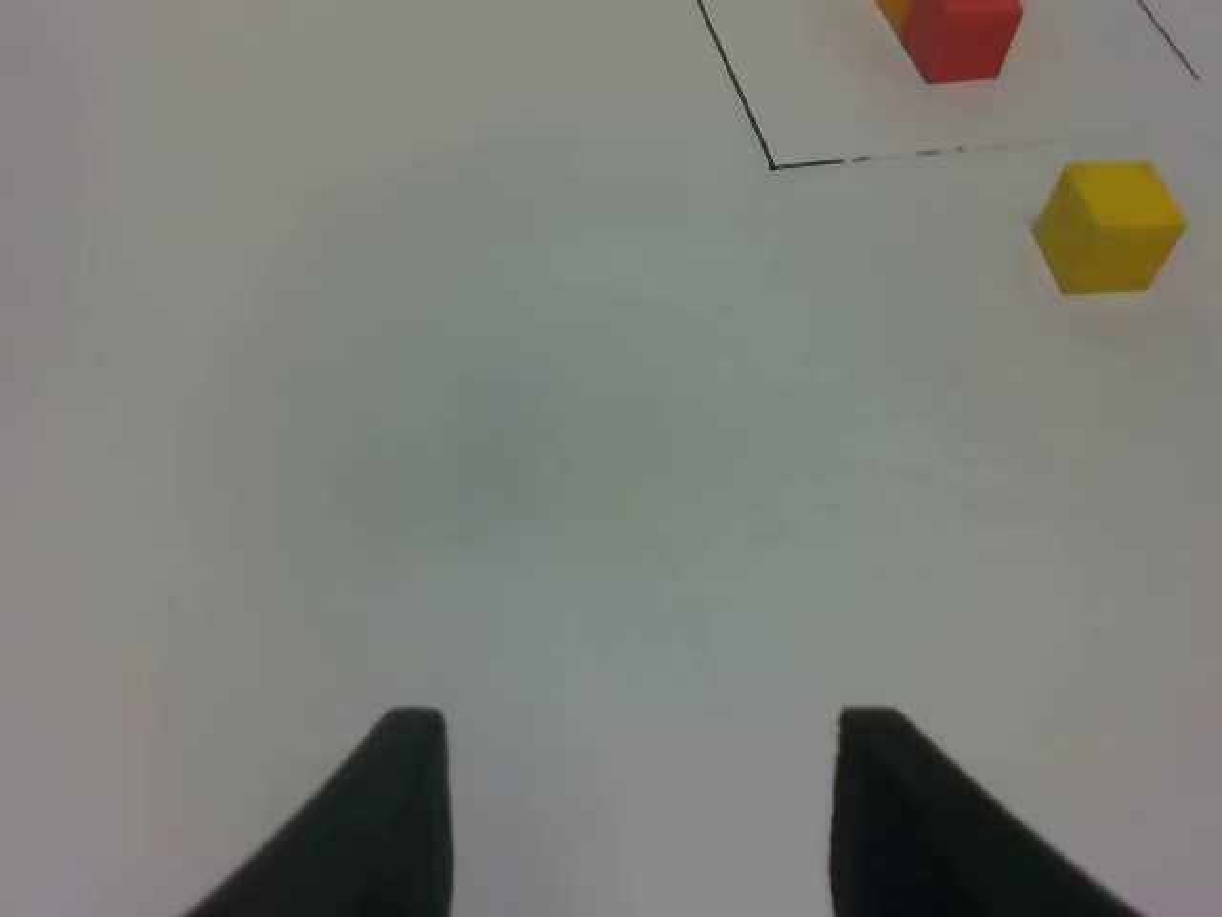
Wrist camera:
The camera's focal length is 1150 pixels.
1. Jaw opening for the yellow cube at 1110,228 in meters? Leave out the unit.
0.061
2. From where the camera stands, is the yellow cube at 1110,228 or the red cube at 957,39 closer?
yellow cube
